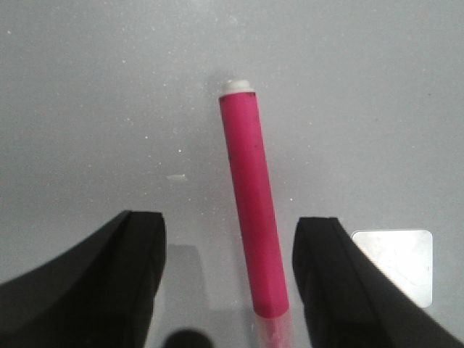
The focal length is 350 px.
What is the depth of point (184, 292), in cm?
15.8
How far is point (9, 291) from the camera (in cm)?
6.9
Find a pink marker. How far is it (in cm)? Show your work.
Position in the image: (239, 101)
Opposite edges: (239, 217), (273, 212)
Apparent span = √((273 - 239)² + (217 - 212)²) = 34 px
Physical span ≈ 1.4 cm
Distance = focal length · physical span / apparent span = 350 · 1.4 / 34 = 14.4 cm
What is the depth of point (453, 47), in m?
0.151
